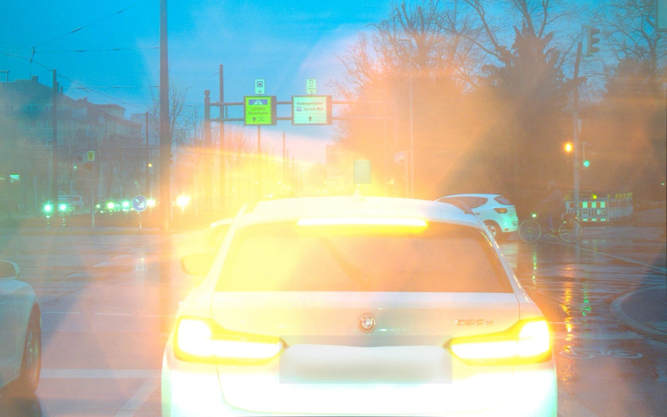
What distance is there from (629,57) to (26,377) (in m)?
10.8

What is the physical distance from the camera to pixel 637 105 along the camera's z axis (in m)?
16.6

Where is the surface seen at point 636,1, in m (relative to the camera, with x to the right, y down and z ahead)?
(4.22, -2.77, 16.42)

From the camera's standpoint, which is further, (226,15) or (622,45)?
(226,15)

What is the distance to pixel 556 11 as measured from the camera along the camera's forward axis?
16738 mm

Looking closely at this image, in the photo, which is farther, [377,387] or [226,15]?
[226,15]

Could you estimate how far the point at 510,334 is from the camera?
487cm

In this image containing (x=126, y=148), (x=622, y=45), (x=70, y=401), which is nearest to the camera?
(x=70, y=401)

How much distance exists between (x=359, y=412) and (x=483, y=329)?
0.61 metres

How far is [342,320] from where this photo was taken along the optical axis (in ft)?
16.0

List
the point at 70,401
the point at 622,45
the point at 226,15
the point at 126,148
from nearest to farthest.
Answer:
the point at 70,401
the point at 622,45
the point at 126,148
the point at 226,15

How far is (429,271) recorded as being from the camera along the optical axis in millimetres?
4885

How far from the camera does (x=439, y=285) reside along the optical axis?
4887mm

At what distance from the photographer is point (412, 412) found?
4842 millimetres

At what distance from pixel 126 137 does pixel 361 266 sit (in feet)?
147

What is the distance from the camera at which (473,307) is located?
4921 millimetres

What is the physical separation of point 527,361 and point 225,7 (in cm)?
6509

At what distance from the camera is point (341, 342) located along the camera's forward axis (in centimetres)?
486

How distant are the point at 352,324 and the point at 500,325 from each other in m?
0.61

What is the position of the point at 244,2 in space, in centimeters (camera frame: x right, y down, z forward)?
(-498, -1153, 6860)

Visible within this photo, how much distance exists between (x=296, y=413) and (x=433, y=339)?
0.63 m

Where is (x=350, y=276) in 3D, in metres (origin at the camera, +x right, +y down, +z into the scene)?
(0.08, 0.29, 4.88)

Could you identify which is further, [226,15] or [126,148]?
[226,15]
